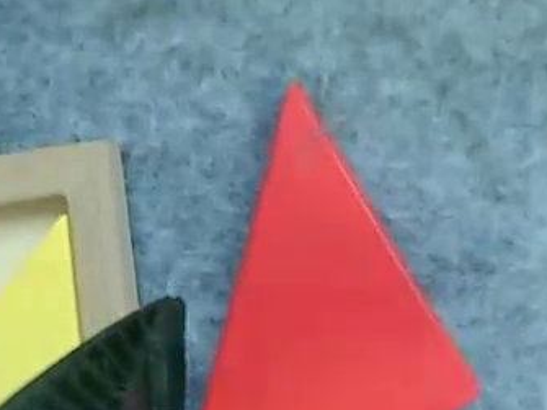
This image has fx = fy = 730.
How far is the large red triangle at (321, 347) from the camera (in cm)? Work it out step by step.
Actual size ~ 4.7 cm
Edge pixels: (227, 322), (476, 389)
Size in pixels = sqrt((476 - 227)**2 + (389 - 322)**2) = 258 px
Distance from the camera = focal length * actual size / size in pixels = 730 * 4.7 / 258 = 13.3 cm
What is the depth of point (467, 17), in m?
0.15
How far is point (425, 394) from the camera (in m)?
0.13
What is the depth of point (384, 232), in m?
0.14
